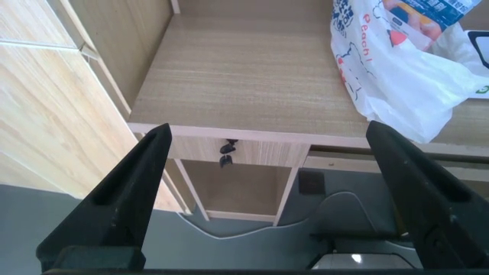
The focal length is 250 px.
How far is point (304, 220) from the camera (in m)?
1.018
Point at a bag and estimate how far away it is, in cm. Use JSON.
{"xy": [406, 85], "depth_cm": 34.8}
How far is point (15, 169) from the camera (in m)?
0.774
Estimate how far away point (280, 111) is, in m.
0.429
